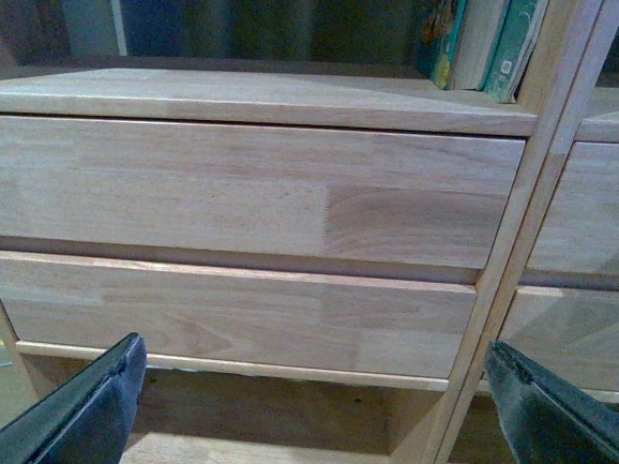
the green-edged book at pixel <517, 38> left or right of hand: right
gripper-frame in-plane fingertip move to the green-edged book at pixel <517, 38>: 21 cm right and 5 cm up
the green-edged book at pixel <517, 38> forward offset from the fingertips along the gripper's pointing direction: 35 cm
